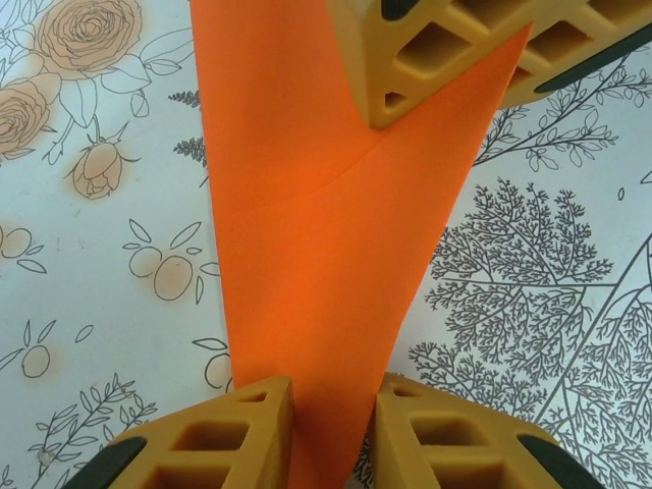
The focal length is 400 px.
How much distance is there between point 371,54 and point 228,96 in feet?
0.220

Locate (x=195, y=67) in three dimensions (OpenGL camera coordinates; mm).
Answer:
(-42, 59, -133)

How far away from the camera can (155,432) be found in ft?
0.217

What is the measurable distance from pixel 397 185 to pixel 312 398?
5.3 centimetres

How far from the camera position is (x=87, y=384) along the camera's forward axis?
10.6 centimetres

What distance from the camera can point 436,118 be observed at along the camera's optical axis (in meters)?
0.083

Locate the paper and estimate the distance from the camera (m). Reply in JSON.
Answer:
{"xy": [326, 223], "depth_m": 0.100}

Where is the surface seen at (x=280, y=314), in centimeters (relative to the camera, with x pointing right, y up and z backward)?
(-1.0, -1.7, -9.9)

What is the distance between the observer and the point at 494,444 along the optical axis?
6.1cm

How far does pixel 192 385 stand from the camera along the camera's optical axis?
10.5 centimetres

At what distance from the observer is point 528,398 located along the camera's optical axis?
98 millimetres

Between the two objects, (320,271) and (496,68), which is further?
(320,271)

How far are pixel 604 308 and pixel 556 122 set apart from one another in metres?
0.055

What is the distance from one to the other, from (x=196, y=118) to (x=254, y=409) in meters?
0.093

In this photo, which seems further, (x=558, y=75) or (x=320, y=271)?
(x=320, y=271)

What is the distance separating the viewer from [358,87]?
0.082 metres

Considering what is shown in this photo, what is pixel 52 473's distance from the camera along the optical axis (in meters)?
0.101

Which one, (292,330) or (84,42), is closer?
(292,330)
